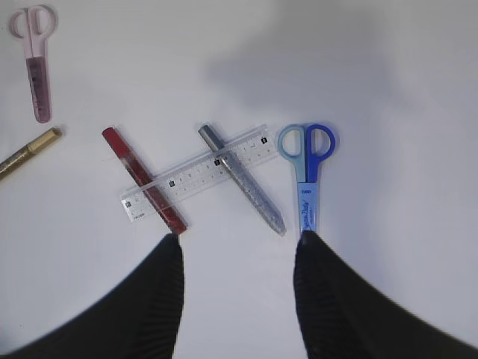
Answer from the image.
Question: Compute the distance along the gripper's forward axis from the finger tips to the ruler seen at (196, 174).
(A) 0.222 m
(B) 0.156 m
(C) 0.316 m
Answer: A

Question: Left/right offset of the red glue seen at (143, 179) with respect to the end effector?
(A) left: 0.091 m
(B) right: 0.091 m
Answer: A

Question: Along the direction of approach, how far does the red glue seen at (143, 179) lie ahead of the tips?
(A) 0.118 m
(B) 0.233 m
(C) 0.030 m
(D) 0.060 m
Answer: B

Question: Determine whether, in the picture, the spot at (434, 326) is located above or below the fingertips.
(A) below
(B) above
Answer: A

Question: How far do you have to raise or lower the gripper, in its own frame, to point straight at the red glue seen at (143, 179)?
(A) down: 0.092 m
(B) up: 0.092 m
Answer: A

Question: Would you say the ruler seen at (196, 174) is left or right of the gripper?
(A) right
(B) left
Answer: B

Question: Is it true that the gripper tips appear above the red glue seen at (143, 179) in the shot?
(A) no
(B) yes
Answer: A

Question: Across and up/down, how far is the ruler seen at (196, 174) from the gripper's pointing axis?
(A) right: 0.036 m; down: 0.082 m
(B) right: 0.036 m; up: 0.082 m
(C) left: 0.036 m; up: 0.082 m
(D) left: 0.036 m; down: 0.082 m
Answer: D

